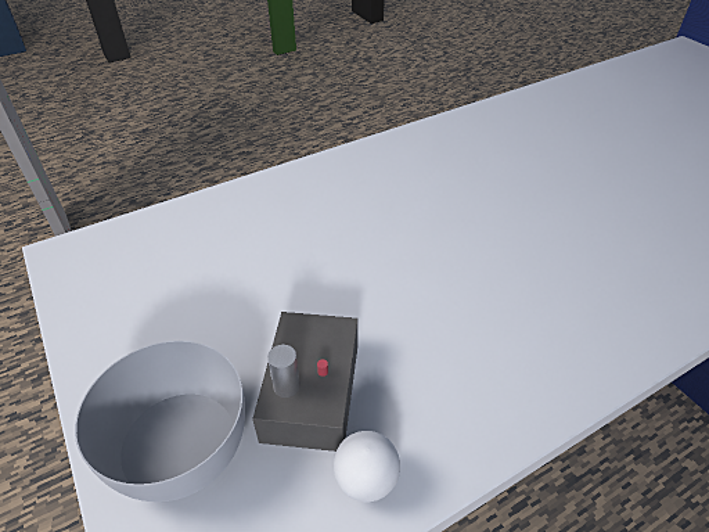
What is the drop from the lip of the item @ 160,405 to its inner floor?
About 6 centimetres
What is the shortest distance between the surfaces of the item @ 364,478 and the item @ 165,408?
About 8 centimetres
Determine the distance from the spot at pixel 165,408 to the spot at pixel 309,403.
About 15 centimetres
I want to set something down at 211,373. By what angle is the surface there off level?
About 75°
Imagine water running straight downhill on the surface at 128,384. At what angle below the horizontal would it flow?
About 79°
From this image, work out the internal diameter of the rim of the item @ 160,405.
About 13 centimetres
